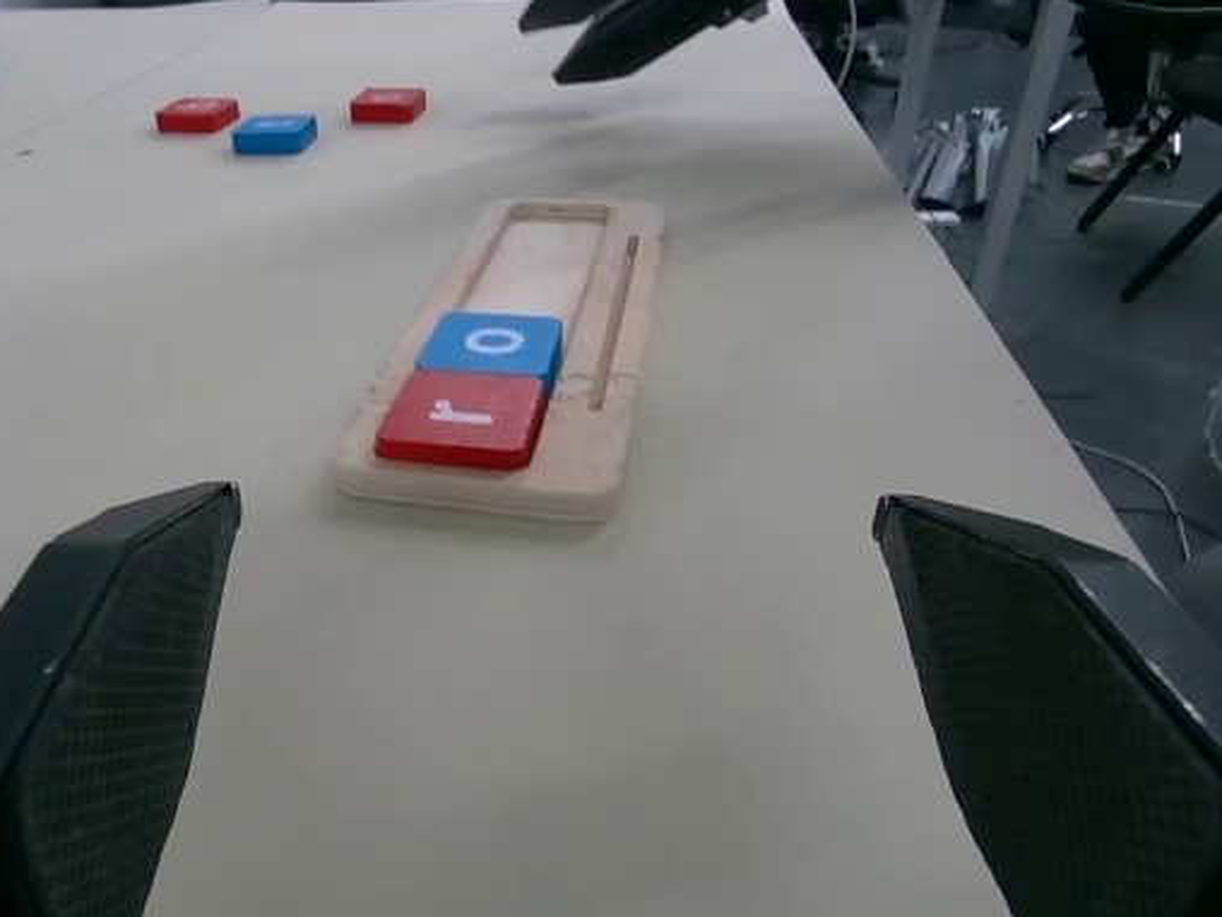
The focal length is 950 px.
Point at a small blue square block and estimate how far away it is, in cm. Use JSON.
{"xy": [472, 342], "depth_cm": 21.1}
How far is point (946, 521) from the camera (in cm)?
8.9
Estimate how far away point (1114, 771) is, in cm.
6.5
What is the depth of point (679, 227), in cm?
31.8
